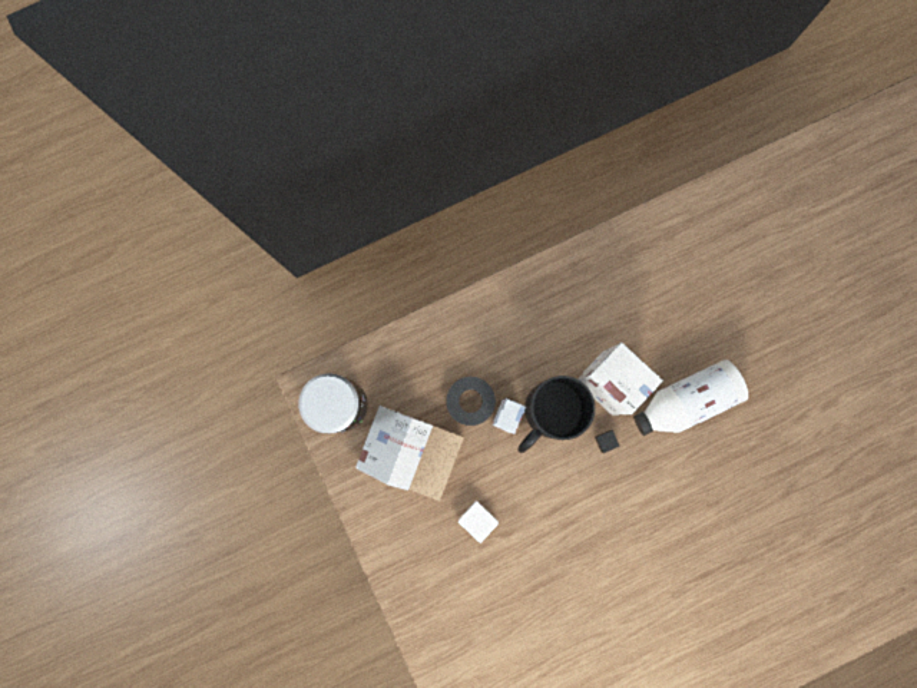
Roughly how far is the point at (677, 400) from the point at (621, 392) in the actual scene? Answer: roughly 4 inches
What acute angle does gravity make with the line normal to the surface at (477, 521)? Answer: roughly 0 deg
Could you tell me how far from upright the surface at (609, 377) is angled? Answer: roughly 89 deg
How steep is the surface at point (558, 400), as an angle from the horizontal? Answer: roughly 0 deg
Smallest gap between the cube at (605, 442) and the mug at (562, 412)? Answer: roughly 1 inch
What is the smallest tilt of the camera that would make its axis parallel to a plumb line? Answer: roughly 5 deg
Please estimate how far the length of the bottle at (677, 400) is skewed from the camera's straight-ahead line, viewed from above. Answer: roughly 67 deg
